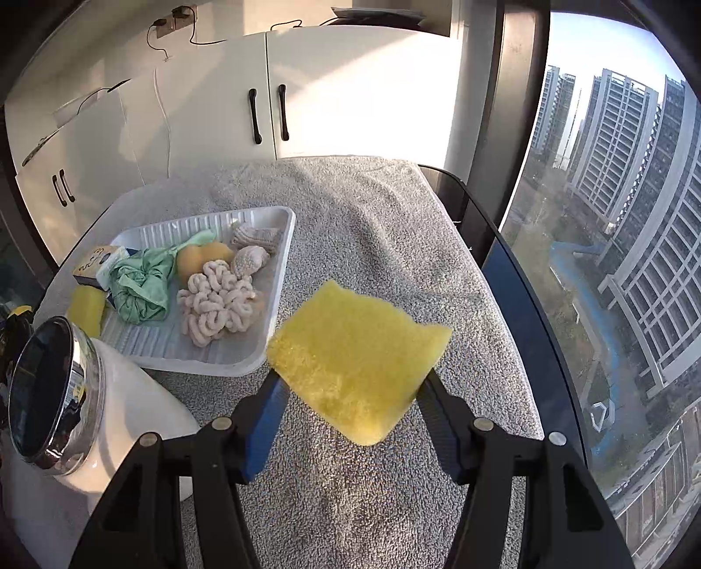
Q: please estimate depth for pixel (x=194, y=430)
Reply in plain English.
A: Somewhere near 0.138 metres.
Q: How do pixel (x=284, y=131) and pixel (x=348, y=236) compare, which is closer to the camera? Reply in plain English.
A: Pixel (x=348, y=236) is closer to the camera.
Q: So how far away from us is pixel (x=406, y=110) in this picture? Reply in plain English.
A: 0.449 metres, roughly.
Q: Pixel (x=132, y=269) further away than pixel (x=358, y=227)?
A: no
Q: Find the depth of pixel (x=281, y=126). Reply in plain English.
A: 0.460 metres or so.
